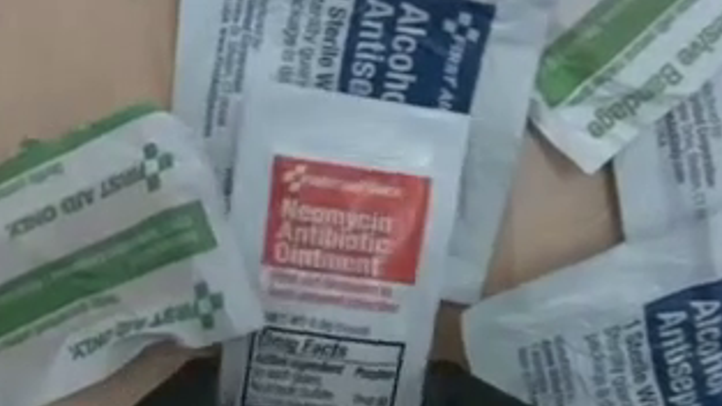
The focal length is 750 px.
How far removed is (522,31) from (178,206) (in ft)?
0.164

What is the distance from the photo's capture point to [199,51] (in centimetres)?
9.8

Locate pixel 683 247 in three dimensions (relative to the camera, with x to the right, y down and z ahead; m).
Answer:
(0.042, 0.006, 0.107)

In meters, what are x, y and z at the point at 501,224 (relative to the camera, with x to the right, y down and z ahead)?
(0.018, 0.003, 0.105)

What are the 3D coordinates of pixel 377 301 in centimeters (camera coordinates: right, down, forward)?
(0.2, 1.3, 10.3)

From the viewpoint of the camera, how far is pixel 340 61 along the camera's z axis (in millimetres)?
100

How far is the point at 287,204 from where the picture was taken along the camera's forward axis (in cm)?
10.1

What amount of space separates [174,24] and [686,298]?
0.254ft

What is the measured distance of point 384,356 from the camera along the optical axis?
104 mm

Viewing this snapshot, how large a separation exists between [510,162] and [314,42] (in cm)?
3.0

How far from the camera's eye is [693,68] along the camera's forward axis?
10.5cm

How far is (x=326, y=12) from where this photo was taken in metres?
0.100

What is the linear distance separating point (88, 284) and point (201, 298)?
0.051 ft

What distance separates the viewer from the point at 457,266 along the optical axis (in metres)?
0.105

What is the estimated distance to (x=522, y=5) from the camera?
0.335ft

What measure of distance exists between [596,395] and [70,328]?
73mm

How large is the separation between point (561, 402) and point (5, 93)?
86mm

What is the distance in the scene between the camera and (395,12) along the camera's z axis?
0.330 feet
